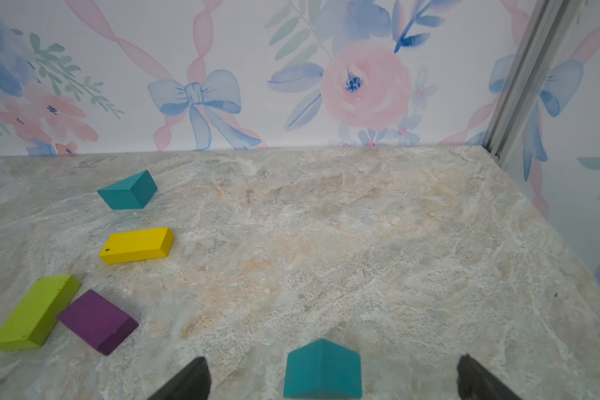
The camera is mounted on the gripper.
The distance of the yellow brick located at (141, 245) from the teal brick located at (321, 365) is about 22.5 cm.
The yellow brick located at (141, 245) has a width of 3.1 cm.
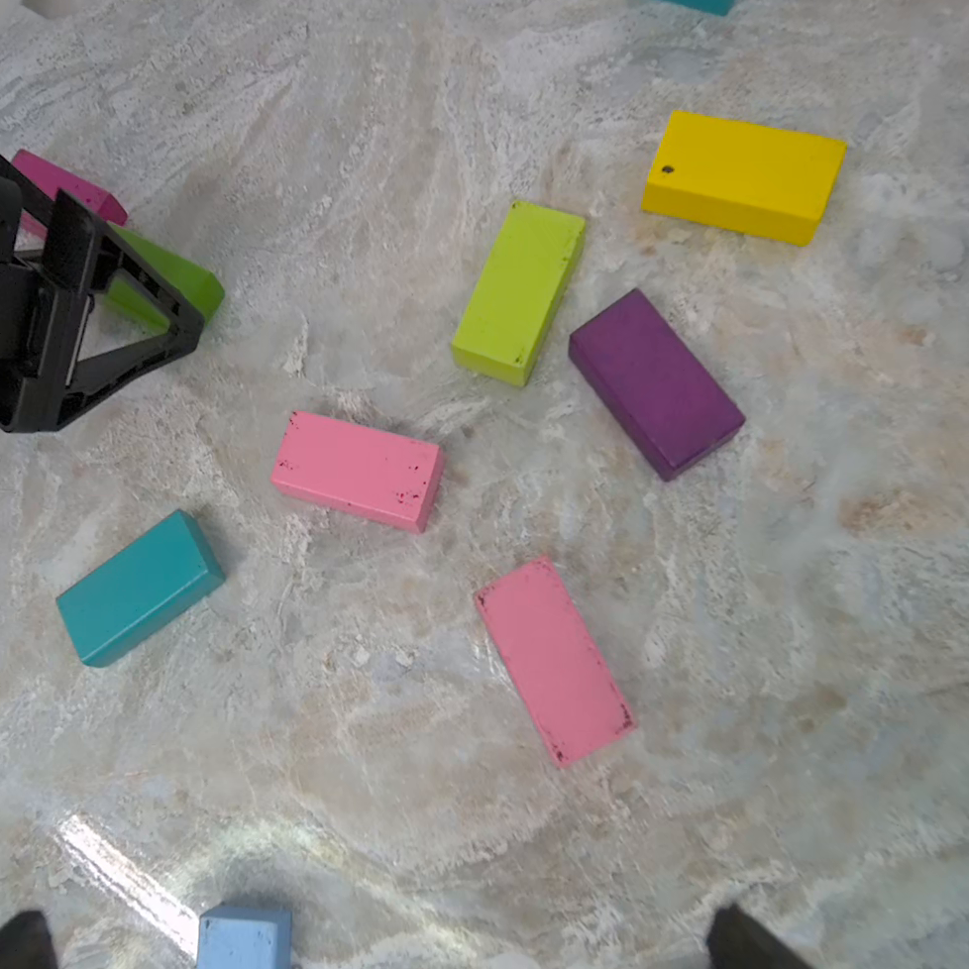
The distance of the yellow brick located at (740, 175) from the teal brick located at (165, 572) is about 25.0 cm.
The long pink brick located at (555, 662) has a width of 2.9 cm.
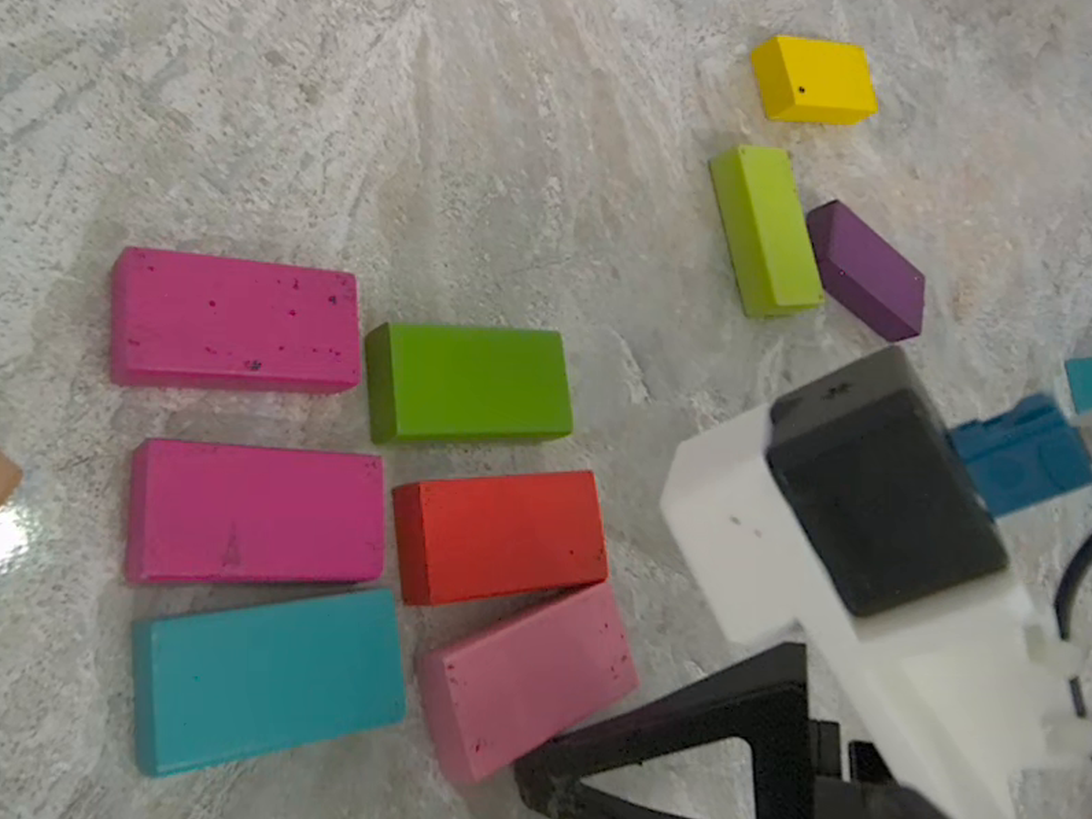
The distance of the green brick located at (458, 380) from the teal brick located at (257, 678) is about 8.9 cm.
